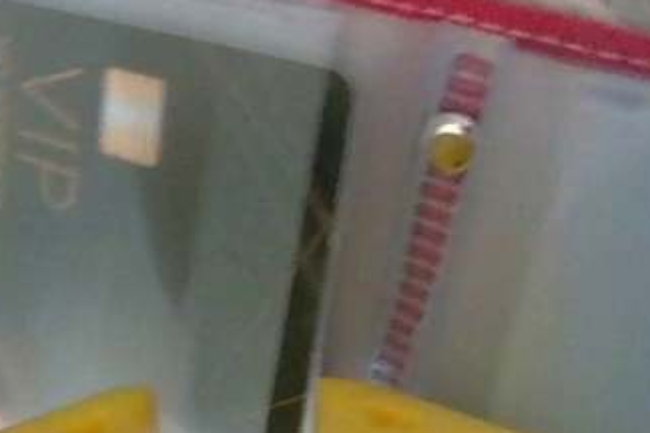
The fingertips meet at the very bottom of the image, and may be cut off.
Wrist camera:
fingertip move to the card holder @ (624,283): 4.0 cm to the right / 2.2 cm up / 0.3 cm back.
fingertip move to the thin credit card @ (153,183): 1.1 cm to the left / 1.8 cm up / 2.6 cm forward.
